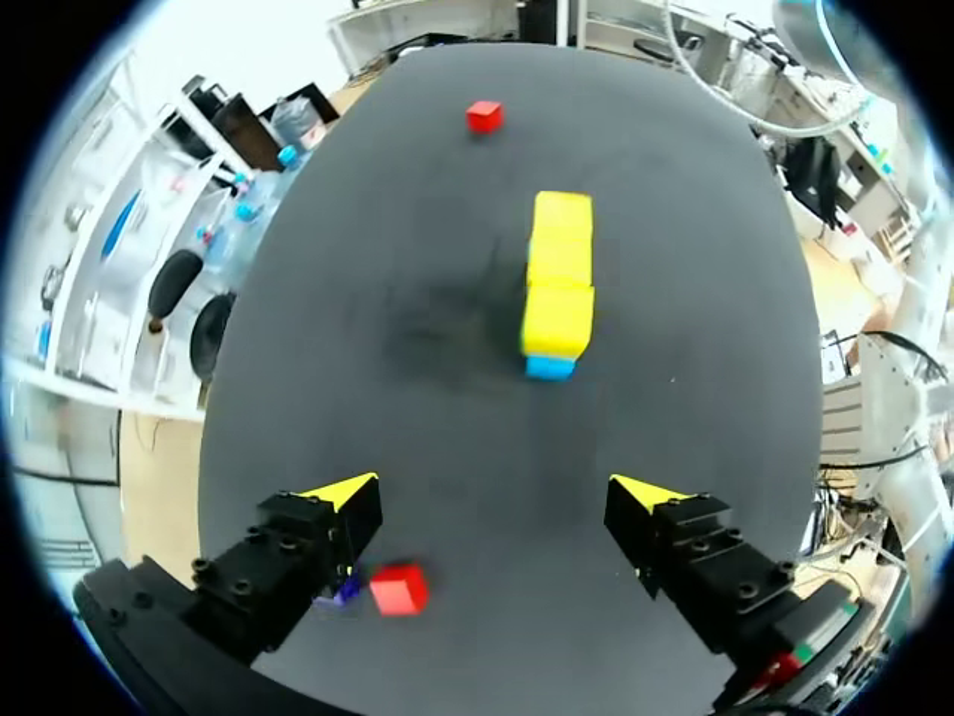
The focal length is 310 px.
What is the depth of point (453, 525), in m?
0.210
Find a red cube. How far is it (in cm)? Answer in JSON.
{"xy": [398, 588], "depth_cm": 17.4}
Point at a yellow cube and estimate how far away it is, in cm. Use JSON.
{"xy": [558, 316], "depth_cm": 14.5}
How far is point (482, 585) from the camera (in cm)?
19.7
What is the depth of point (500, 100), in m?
0.314
